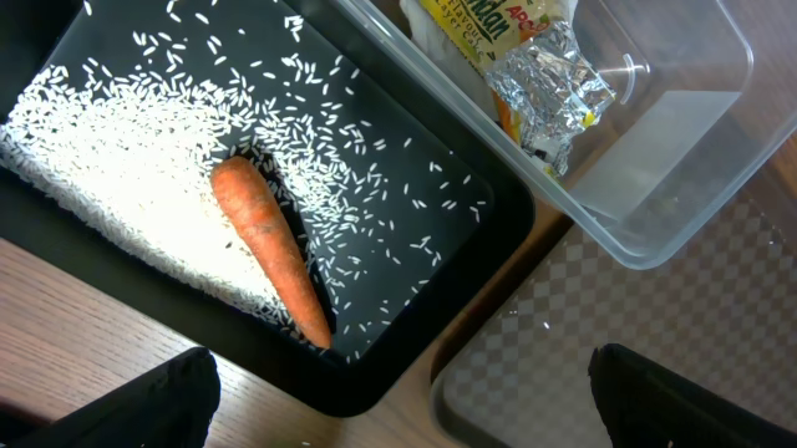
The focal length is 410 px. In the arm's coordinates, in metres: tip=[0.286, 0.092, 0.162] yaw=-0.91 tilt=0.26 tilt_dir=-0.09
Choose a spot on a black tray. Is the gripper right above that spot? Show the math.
Black tray: at (341, 387)
Going straight down, the gripper lands at: (352, 207)
Gap right in the image ≈ -0.011 m
Gap up in the image ≈ -0.128 m
Image right, in the arm's axes = (cos(yaw), sin(yaw)) = (cos(-0.91), sin(-0.91)) = (0.614, -0.790)
Image up, in the arm's axes = (-sin(yaw), cos(yaw)) = (0.790, 0.614)
Move = gap right * image right + gap up * image up = -0.011 * (0.614, -0.790) + (-0.128) * (0.790, 0.614) = (-0.108, -0.070) m
New position = tip + move = (0.286, 0.092) + (-0.108, -0.070) = (0.178, 0.022) m
Distance to move = sqrt((-0.108)^2 + (-0.070)^2) = 0.129 m
Lined up (within 0.02 m)? 0.129 >= 0.02, so no
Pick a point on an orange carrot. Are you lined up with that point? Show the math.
Orange carrot: at (242, 192)
Going straight down, the gripper lands at: (352, 207)
Gap right in the image ≈ -0.061 m
Gap up in the image ≈ 0.016 m
Image right, in the arm's axes = (cos(yaw), sin(yaw)) = (cos(-0.91), sin(-0.91)) = (0.614, -0.790)
Image up, in the arm's axes = (-sin(yaw), cos(yaw)) = (0.790, 0.614)
Move = gap right * image right + gap up * image up = -0.061 * (0.614, -0.790) + 0.016 * (0.790, 0.614) = (-0.025, 0.058) m
New position = tip + move = (0.286, 0.092) + (-0.025, 0.058) = (0.261, 0.150) m
Distance to move = sqrt((-0.025)^2 + 0.058^2) = 0.063 m
Lined up (within 0.02 m)? 0.063 >= 0.02, so no
